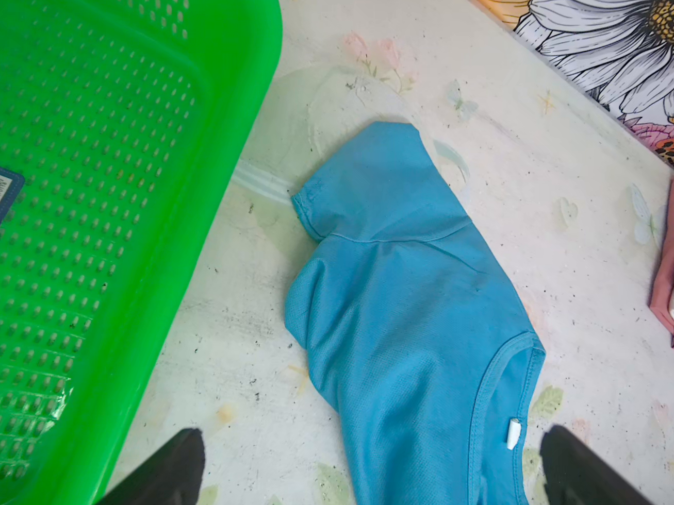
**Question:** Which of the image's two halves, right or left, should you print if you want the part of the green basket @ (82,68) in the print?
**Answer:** left

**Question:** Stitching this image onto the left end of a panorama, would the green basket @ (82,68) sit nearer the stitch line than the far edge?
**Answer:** no

